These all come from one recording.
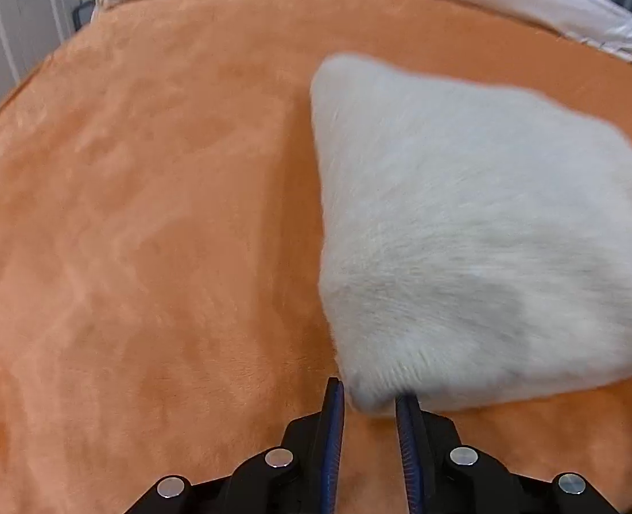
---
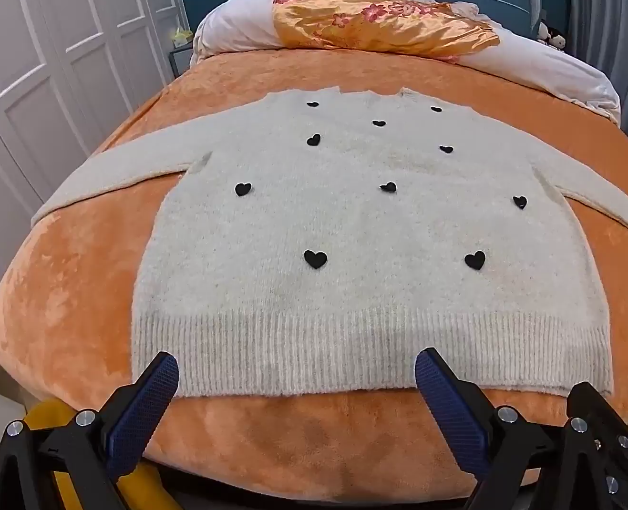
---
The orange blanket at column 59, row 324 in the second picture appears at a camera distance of 228 mm.
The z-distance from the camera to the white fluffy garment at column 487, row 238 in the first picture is 127 mm.
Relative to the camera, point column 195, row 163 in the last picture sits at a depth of 360 mm.
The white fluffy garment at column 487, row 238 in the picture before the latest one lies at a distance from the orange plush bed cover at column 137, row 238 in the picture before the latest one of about 201 mm.
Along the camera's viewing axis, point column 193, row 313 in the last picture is 229 mm out.
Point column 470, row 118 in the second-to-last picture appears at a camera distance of 180 mm.
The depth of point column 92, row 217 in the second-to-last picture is 227 mm.
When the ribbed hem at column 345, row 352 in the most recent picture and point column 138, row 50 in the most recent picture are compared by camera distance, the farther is point column 138, row 50 in the most recent picture.
